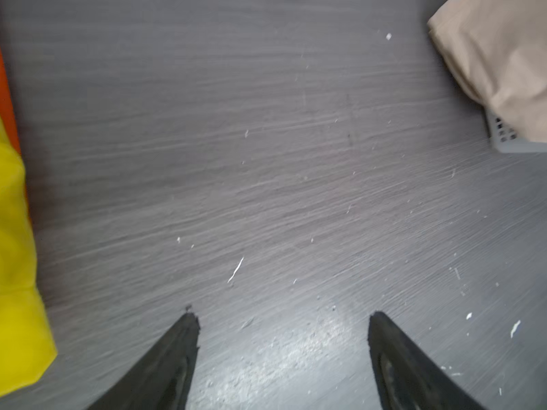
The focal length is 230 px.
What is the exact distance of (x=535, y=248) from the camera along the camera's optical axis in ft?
1.277

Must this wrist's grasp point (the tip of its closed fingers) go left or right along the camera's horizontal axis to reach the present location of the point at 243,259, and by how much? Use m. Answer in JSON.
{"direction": "left", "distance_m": 0.030}

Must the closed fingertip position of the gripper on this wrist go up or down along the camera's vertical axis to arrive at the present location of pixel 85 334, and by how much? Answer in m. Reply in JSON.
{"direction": "down", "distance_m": 0.040}

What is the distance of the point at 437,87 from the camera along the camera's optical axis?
1.107ft

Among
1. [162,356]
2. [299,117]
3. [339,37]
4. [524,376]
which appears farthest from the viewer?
[524,376]

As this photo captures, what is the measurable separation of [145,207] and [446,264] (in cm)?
36.9

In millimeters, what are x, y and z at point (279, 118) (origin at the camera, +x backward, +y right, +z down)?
(-241, 7, -87)

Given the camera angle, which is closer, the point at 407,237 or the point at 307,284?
the point at 307,284

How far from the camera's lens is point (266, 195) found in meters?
0.229

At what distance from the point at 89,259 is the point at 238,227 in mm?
114

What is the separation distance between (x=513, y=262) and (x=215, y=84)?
50.9 cm

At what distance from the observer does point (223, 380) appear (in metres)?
0.202

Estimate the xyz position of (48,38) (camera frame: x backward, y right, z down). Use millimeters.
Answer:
(-178, -174, -121)

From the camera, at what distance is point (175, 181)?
20.1 centimetres

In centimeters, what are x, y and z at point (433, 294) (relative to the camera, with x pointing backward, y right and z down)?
(-29.6, 20.8, 10.8)

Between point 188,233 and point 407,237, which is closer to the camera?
point 188,233

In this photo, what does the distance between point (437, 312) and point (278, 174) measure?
10.55 inches

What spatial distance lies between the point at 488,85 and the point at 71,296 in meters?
0.503

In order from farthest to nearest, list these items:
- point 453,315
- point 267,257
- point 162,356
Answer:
point 453,315 → point 267,257 → point 162,356

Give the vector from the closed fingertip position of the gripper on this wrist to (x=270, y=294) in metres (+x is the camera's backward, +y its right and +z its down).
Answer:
(-0.127, -0.004, 0.032)

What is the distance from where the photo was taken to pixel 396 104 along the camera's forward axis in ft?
0.996

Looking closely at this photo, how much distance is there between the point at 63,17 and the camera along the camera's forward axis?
183 millimetres

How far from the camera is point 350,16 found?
11.38 inches

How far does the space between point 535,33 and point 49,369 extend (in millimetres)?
559

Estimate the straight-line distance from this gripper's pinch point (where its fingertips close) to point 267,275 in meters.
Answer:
0.128

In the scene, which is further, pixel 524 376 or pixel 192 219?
pixel 524 376

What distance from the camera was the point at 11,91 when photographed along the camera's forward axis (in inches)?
6.64
